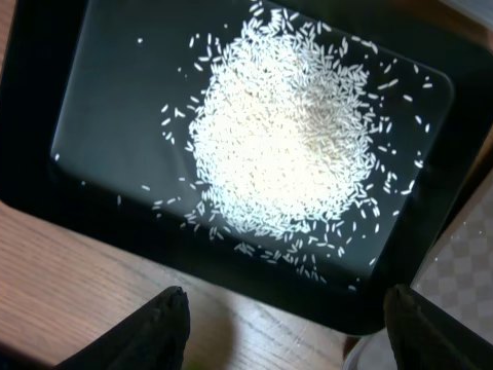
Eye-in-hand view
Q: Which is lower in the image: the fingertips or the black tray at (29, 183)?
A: The fingertips.
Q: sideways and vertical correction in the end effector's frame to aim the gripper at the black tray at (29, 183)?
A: Left: 6.7 inches; down: 1.0 inches.
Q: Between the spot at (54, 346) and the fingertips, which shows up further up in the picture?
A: The fingertips.
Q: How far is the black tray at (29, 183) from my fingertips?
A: 8.5 inches.
